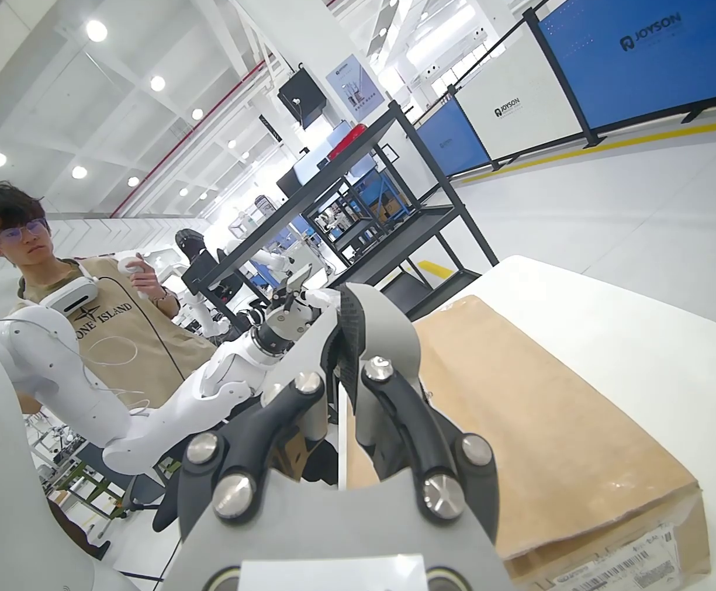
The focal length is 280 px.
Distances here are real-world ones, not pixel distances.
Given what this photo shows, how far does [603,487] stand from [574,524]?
0.029m

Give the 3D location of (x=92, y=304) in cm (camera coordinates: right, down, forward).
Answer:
(-80.8, 3.1, 82.3)

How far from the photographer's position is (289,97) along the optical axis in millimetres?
3450

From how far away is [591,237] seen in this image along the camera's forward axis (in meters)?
1.341

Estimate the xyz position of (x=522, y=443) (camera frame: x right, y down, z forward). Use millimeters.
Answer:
(127, 116, 220)

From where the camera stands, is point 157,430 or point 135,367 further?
point 135,367

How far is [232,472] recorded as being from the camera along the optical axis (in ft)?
0.211

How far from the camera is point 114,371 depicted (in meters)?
0.768

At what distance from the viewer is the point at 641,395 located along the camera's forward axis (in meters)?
0.322

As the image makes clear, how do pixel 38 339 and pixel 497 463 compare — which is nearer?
pixel 497 463

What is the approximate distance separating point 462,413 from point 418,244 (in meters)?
0.635

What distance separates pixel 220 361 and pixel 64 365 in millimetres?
283

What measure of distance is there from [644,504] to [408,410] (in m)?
0.184

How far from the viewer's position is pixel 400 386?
84 mm

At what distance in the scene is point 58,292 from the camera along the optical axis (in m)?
0.763

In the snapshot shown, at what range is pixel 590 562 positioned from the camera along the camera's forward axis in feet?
0.523

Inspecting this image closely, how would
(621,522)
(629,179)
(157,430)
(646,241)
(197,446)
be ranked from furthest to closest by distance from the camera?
(629,179), (646,241), (157,430), (621,522), (197,446)

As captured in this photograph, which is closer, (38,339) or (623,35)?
(38,339)

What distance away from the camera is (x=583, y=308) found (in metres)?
0.471

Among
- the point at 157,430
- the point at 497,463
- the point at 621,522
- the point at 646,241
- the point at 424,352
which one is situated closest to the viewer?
the point at 621,522

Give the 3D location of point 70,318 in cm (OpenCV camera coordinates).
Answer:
(-84.5, 7.2, 78.6)

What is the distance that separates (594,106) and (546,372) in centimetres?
249.2

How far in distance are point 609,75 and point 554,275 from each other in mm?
2033
